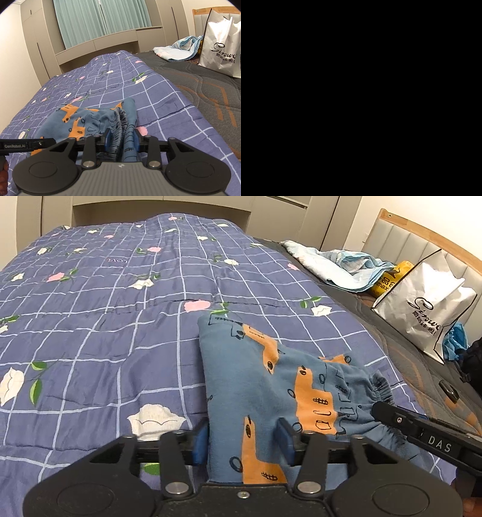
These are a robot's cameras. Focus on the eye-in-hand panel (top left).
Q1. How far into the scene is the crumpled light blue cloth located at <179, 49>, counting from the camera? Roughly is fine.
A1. 0.76 m

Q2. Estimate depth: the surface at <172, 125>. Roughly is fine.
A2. 0.19 m

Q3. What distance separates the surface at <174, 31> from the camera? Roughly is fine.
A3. 1.42 m

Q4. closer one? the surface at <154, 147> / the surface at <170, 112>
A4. the surface at <154, 147>

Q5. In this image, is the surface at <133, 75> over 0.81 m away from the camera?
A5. no

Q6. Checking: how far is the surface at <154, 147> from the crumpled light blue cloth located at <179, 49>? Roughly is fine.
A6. 0.95 m

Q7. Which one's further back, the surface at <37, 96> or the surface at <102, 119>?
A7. the surface at <37, 96>

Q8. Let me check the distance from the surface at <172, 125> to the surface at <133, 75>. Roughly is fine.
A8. 0.30 m

